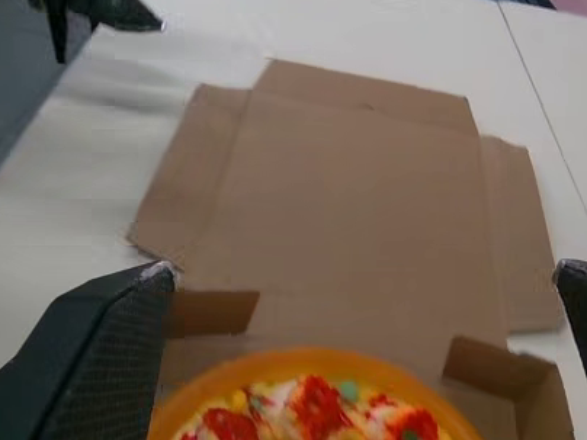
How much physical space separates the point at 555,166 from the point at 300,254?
248mm

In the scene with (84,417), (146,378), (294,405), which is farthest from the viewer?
(294,405)

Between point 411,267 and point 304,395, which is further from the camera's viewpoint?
point 411,267

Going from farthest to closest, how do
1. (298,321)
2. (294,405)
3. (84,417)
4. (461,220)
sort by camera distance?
1. (461,220)
2. (298,321)
3. (294,405)
4. (84,417)

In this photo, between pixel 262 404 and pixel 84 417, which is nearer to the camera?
pixel 84 417

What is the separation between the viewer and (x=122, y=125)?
408 mm

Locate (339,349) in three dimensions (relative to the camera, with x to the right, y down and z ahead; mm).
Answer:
(24, 68, 299)

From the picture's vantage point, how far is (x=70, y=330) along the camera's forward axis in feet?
0.231

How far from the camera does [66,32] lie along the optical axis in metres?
0.405

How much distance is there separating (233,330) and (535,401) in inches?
6.14

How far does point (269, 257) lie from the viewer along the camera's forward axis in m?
0.341

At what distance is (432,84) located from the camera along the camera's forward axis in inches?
20.66

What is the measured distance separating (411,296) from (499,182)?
14.3 centimetres

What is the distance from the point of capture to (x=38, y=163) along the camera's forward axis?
0.365m

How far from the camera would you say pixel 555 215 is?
1.351 ft

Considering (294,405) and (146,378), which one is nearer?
(146,378)

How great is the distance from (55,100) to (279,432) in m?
0.293

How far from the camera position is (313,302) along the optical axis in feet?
1.049

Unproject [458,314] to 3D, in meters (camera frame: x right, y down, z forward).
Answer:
(0.096, 0.055, 0.328)

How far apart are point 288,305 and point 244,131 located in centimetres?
16.1

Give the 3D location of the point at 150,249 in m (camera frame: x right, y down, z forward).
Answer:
(-0.080, 0.017, 0.324)

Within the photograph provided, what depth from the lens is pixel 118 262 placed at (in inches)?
12.64

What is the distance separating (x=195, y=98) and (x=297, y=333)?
0.219m
